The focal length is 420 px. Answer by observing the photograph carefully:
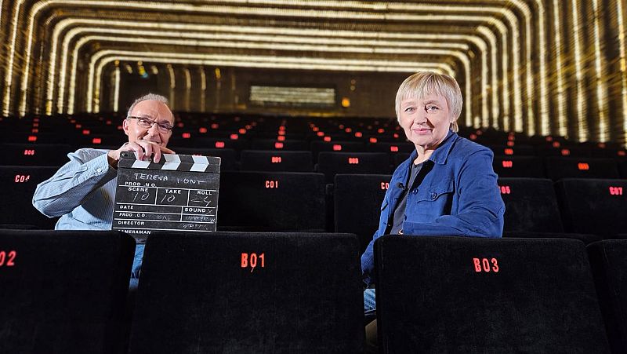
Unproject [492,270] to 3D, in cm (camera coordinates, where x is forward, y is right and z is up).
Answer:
(103, 44, -23)

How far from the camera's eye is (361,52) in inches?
519

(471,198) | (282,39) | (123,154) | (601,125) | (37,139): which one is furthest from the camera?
(282,39)

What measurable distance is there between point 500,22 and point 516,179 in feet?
33.7

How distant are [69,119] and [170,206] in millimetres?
6867

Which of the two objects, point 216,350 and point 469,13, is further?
point 469,13

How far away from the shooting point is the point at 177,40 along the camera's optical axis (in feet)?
41.3

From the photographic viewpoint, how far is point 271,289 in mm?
991

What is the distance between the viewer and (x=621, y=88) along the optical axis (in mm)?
6492

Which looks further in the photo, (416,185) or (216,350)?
(416,185)

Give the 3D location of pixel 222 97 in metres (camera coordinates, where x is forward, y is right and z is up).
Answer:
(14.77, -3.21, 2.81)

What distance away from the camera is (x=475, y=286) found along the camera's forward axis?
1.01 metres

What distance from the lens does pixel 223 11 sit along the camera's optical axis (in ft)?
35.1

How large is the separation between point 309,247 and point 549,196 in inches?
67.9

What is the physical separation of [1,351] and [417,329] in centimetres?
88

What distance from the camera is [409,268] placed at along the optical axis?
1.00m

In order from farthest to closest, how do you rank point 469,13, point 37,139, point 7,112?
point 469,13 > point 7,112 > point 37,139

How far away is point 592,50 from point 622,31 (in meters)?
0.87

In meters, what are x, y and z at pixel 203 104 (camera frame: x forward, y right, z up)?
(14.84, -3.92, 2.60)

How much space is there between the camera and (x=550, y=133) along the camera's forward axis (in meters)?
8.72

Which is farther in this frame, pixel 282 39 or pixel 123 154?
pixel 282 39

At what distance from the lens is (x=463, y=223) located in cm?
119

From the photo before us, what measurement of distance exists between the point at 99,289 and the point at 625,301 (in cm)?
124
